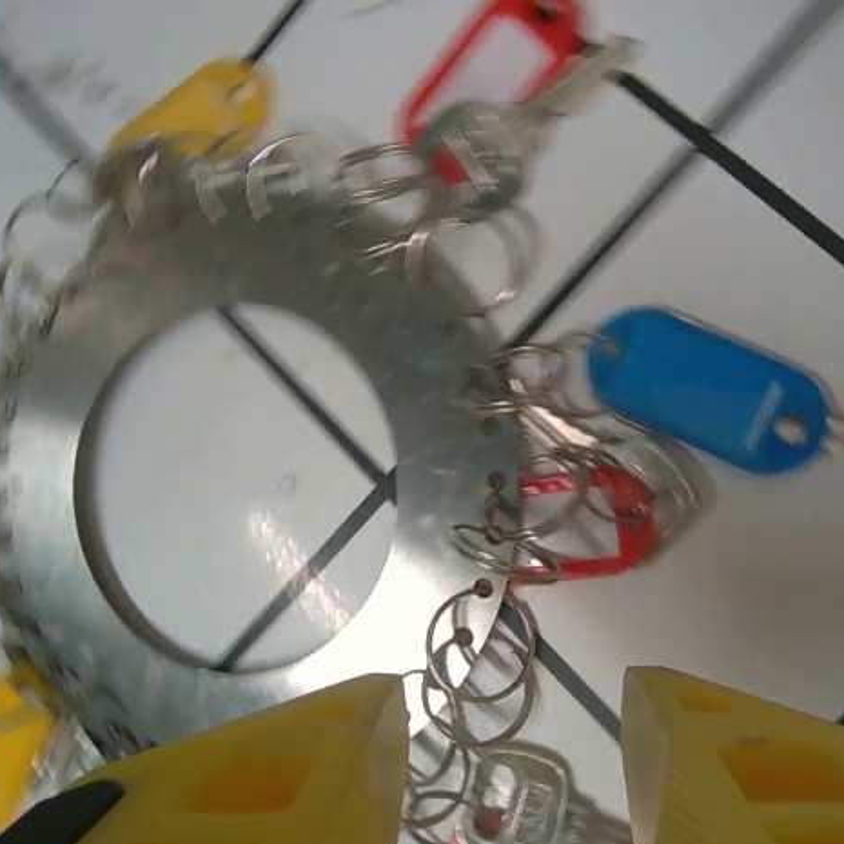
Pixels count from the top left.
Would pushing the yellow tag seen at <193, 113> toward the gripper mean moving it leftward in the camera's view?
[1] no
[2] yes

1

The blue tag seen at <708, 389> is not as close as the yellow tag seen at <193, 113> to which side edge of the photo, left or right?
[1] right
[2] left

2

If you rotated the image a full 360 degrees, which side of the blue tag seen at <708, 389> would the small key seen at <527, 806> be on, left or right?
[1] right
[2] left

2

